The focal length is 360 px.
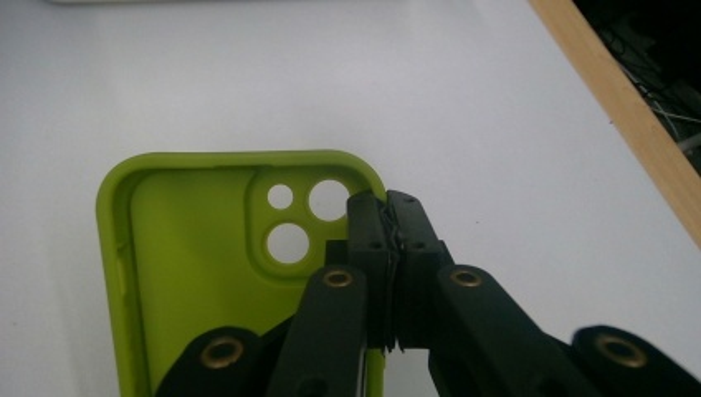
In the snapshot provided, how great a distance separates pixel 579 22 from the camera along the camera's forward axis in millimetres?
386

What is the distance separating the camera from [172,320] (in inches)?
3.70

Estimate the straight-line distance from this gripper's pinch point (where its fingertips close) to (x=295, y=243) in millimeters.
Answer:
92

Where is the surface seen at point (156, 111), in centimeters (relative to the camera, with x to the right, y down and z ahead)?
(-11.0, -4.9, 20.3)

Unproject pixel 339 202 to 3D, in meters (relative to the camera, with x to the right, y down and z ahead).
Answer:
(-0.006, 0.003, 0.210)

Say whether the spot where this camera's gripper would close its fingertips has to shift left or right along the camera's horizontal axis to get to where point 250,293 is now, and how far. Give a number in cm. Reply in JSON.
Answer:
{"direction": "left", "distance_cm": 3.6}

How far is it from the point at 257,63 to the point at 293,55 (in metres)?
0.026

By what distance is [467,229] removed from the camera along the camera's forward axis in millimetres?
227

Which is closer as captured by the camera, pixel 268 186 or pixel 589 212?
pixel 268 186

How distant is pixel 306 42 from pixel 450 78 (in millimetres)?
111

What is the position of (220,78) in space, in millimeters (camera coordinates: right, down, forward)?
(-80, -74, 222)

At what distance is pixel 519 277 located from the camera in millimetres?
224

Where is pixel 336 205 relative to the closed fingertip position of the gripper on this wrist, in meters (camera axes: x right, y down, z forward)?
(-0.016, -0.002, 0.096)

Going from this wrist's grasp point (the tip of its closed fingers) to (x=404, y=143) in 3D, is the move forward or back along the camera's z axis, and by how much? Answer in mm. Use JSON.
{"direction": "forward", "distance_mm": 127}

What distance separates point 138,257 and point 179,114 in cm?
13.9

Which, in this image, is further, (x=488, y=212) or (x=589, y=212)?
(x=589, y=212)

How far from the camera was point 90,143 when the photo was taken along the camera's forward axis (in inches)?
7.37

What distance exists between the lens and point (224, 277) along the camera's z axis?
0.096 metres

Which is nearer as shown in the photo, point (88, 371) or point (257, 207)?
point (257, 207)

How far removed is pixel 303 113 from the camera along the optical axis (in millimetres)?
228

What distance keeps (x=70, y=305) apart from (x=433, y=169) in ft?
0.681

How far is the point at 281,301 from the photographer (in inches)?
4.02

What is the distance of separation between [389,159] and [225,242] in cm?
15.3

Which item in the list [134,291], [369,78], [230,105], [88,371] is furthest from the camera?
[369,78]

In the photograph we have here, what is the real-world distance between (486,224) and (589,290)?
0.081 meters

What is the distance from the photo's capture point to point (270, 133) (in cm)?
21.7

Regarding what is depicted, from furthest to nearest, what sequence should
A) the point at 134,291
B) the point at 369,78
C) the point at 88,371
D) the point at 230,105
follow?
1. the point at 369,78
2. the point at 230,105
3. the point at 88,371
4. the point at 134,291
